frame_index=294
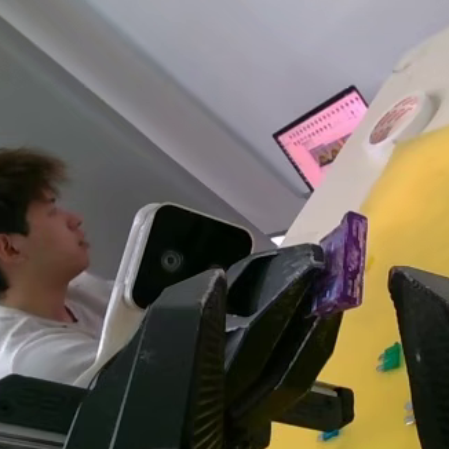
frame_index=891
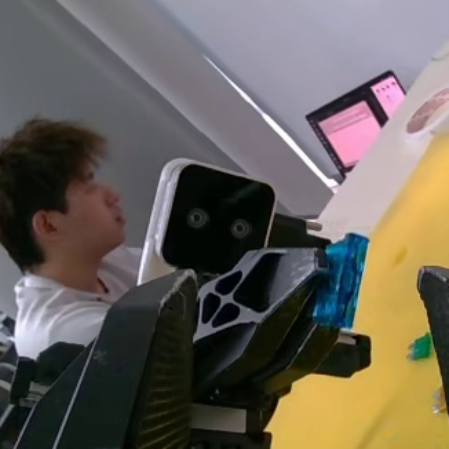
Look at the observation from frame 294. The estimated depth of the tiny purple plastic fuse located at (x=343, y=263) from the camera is eleven centimetres.
